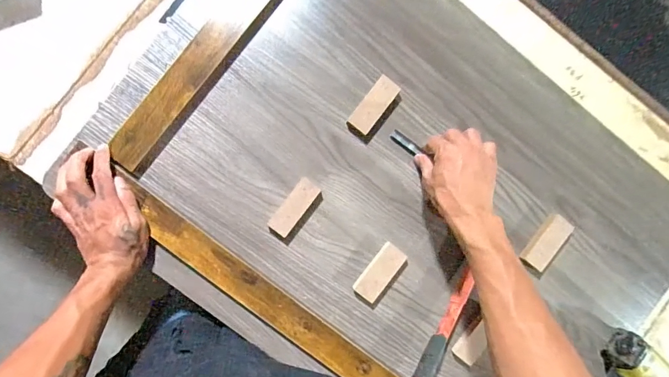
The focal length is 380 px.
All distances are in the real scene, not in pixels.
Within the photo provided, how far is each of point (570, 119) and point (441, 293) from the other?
1.021 feet

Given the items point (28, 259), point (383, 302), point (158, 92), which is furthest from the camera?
point (28, 259)

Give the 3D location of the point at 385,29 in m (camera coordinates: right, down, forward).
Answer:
(0.069, -0.217, 0.519)

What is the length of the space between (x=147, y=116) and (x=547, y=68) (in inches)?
22.25

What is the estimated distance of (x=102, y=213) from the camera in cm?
45.3

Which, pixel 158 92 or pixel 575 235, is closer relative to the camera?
pixel 158 92

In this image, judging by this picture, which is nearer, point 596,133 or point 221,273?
point 221,273

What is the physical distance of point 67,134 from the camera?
50.4cm

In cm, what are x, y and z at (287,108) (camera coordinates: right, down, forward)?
(-6.3, -10.8, 51.3)

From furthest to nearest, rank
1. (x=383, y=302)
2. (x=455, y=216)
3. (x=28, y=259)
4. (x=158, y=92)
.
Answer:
(x=28, y=259) > (x=383, y=302) > (x=158, y=92) > (x=455, y=216)

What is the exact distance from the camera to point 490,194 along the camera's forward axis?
43.3cm

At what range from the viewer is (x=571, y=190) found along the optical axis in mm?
565

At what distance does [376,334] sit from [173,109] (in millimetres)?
408

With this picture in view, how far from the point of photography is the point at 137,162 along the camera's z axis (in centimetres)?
48.9

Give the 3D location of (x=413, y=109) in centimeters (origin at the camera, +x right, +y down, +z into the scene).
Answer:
(10.8, -10.8, 52.4)

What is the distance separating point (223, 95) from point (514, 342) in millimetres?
441

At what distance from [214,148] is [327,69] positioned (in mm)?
186

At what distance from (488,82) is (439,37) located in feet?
0.31

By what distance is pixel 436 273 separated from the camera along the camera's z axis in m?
0.54

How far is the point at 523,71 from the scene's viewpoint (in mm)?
534

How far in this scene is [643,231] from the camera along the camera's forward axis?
0.57 m

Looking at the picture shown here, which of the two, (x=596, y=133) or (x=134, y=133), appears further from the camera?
(x=596, y=133)

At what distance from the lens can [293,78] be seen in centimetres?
51.3
